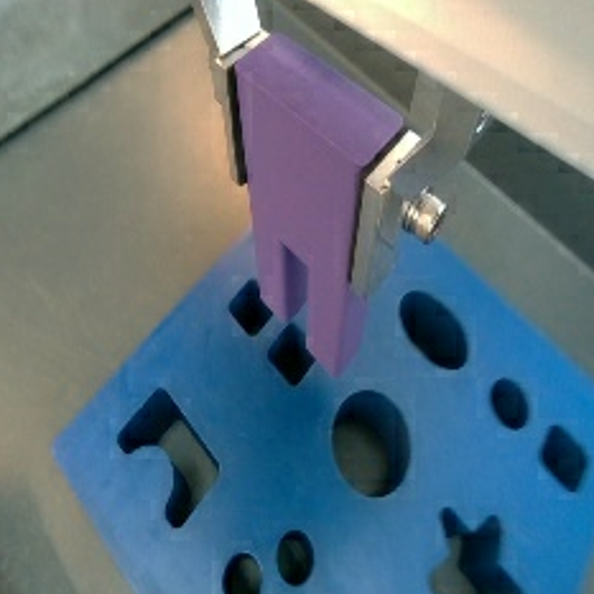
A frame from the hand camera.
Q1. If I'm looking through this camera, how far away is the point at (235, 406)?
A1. The point at (235, 406) sits about 21.6 cm away.

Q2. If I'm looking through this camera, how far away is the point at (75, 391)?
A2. The point at (75, 391) sits about 26.2 cm away.

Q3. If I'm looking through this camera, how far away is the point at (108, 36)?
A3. The point at (108, 36) sits about 37.0 cm away.

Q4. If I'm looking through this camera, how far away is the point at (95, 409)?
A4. The point at (95, 409) sits about 21.0 cm away.

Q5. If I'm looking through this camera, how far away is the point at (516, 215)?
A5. The point at (516, 215) sits about 34.1 cm away.

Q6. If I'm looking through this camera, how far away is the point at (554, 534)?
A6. The point at (554, 534) sits about 20.3 cm away.

